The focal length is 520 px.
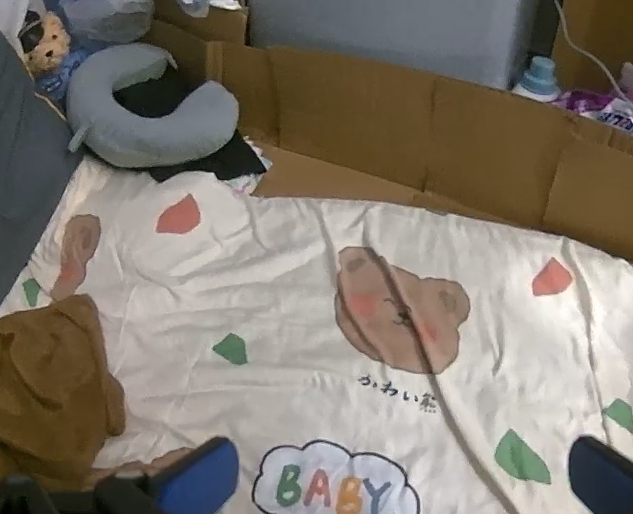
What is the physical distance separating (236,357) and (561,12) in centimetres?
81.8

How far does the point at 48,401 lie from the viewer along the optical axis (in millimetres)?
530

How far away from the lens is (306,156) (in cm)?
95.4

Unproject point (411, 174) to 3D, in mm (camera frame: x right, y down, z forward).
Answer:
(160, -144, 859)

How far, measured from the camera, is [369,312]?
26.39 inches

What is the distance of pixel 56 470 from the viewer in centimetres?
50.0

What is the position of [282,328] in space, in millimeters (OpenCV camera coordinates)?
(-46, 93, 671)

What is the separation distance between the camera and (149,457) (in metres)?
0.560

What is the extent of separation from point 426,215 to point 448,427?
36.5 centimetres

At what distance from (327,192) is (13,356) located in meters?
0.564

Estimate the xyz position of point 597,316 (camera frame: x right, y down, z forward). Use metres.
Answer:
(0.393, 0.077, 0.634)

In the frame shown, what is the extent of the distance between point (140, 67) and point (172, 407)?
596mm

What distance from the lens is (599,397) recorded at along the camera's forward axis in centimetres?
55.0

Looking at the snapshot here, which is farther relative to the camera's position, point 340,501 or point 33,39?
point 33,39

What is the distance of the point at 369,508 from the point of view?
1.617ft

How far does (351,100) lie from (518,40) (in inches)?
11.73

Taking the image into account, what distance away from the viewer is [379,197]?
86.2 cm

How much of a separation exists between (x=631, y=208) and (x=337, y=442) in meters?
0.526

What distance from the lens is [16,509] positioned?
0.078 m

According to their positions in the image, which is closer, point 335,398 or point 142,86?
point 335,398
